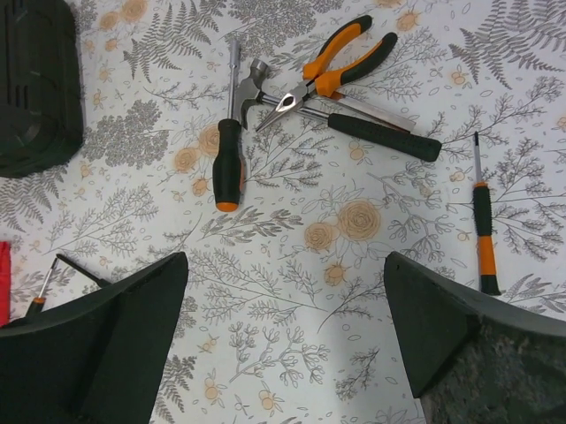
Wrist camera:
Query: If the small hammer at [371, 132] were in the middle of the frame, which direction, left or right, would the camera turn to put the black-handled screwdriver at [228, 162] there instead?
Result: Left
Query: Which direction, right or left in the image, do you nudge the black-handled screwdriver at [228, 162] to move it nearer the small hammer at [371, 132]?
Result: Right
